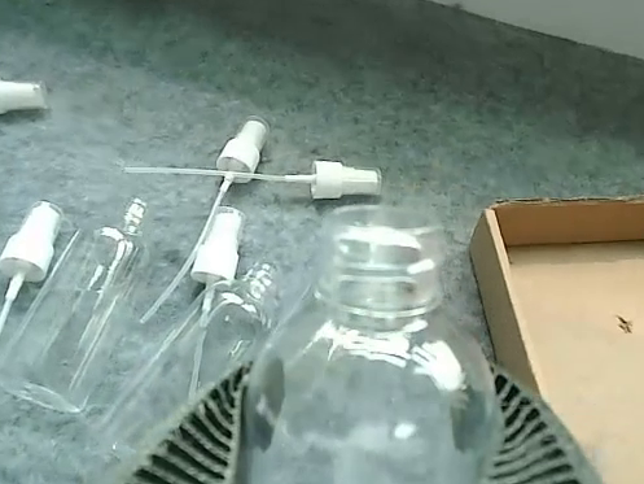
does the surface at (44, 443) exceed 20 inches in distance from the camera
No.

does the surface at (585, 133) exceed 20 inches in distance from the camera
No.

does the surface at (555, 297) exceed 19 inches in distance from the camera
No.

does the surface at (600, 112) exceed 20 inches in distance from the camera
No.

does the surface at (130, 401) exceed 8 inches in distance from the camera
Yes.

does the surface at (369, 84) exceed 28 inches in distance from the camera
No.

